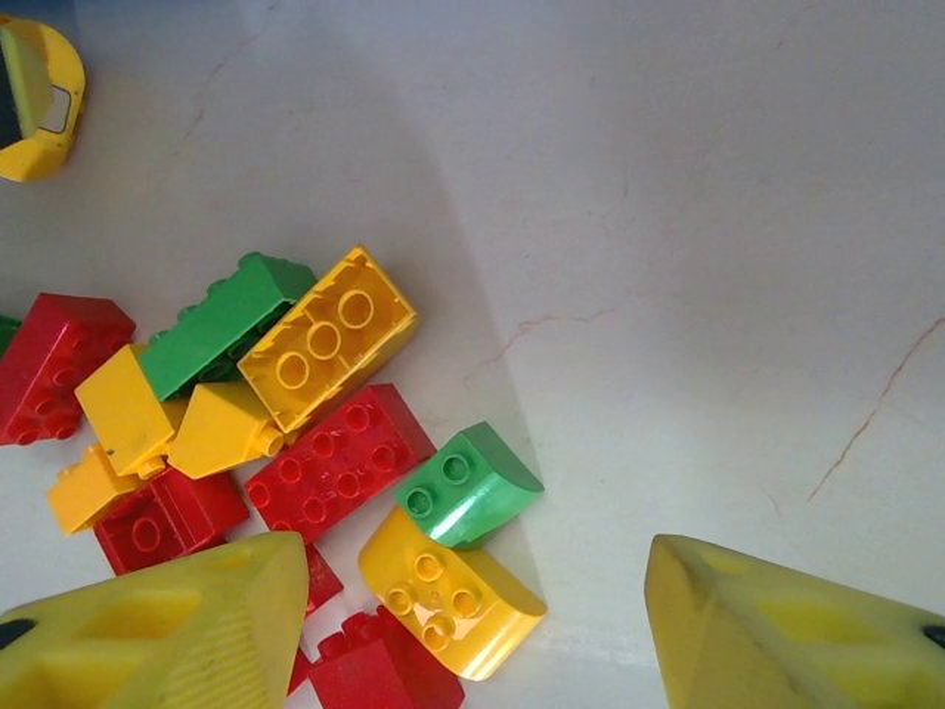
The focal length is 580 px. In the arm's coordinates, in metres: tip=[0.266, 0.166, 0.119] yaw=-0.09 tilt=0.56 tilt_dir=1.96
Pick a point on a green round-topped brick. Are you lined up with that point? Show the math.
Green round-topped brick: pixel (470, 485)
Where the gripper would land: (563, 461)
Error right in the image ~ -0.025 m
Error up in the image ~ -0.004 m
Image right, in the arm's axes = (cos(yaw), sin(yaw)) = (cos(-0.09), sin(-0.09)) = (0.996, -0.090)
Image up, in the arm's axes = (-sin(yaw), cos(yaw)) = (0.090, 0.996)
Move = error right * image right + error up * image up = -0.025 * (0.996, -0.090) + (-0.004) * (0.090, 0.996) = (-0.025, -0.002) m
Target = tip + move = (0.266, 0.166) + (-0.025, -0.002) = (0.241, 0.164) m
Length of the move = sqrt((-0.025)**2 + (-0.002)**2) = 0.025 m
Lined up (within 0.02 m)? 0.025 >= 0.02, so no
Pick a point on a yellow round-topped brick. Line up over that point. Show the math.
Yellow round-topped brick: pixel (451, 591)
Where the gripper would land: (563, 461)
Error right in the image ~ -0.034 m
Error up in the image ~ -0.040 m
Image right, in the arm's axes = (cos(yaw), sin(yaw)) = (cos(-0.09), sin(-0.09)) = (0.996, -0.090)
Image up, in the arm's axes = (-sin(yaw), cos(yaw)) = (0.090, 0.996)
Move = error right * image right + error up * image up = -0.034 * (0.996, -0.090) + (-0.040) * (0.090, 0.996) = (-0.037, -0.037) m
Target = tip + move = (0.266, 0.166) + (-0.037, -0.037) = (0.229, 0.129) m
Length of the move = sqrt((-0.037)**2 + (-0.037)**2) = 0.052 m
Lined up before the move (within 0.02 m)? 0.052 >= 0.02, so no
